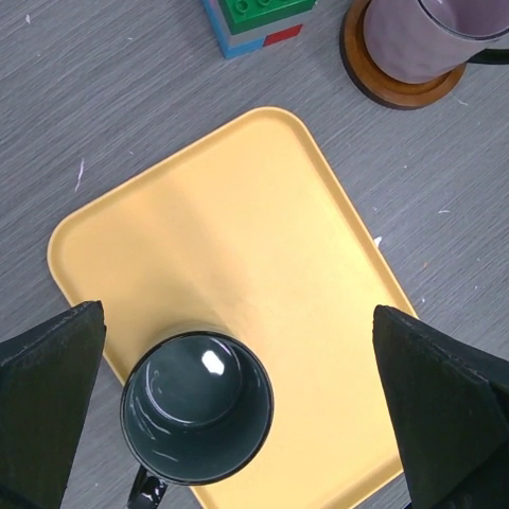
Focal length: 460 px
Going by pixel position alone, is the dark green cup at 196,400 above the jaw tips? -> no
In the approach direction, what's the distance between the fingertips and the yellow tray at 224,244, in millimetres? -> about 157 mm
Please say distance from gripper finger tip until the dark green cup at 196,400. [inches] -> about 8.5 in
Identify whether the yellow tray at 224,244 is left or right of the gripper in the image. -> left
